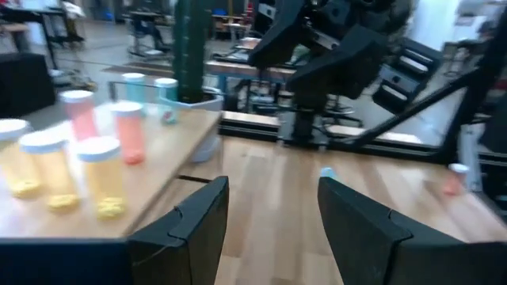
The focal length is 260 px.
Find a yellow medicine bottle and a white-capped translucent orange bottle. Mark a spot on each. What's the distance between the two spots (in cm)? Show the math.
Yellow medicine bottle: pixel (97, 149), depth ~ 17.7 cm
White-capped translucent orange bottle: pixel (41, 143), depth ~ 17.9 cm
Gap in the image plane ~ 4.1 cm
Depth gap = 17.9 - 17.7 = 0.2 cm
Total distance = sqrt(gap in the image plane**2 + depth gap**2) = sqrt(4.1**2 + 0.2**2) = 4.1 cm
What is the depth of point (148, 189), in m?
0.237
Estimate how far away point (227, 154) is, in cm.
60.2
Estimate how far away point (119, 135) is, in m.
0.267
